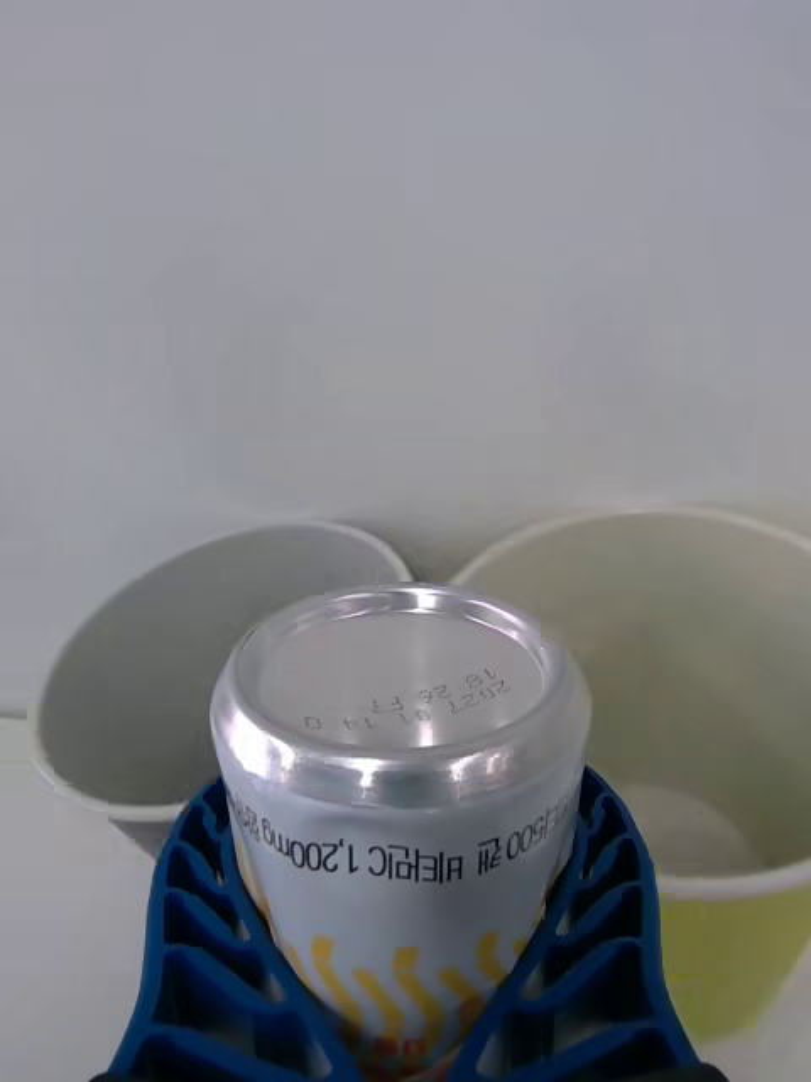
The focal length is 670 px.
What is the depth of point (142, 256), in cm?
31.8
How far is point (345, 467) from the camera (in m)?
0.379
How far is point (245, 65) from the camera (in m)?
0.256
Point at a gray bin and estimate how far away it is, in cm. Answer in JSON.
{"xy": [161, 687], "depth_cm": 40.0}
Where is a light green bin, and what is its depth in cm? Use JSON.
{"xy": [727, 675], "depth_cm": 36.0}
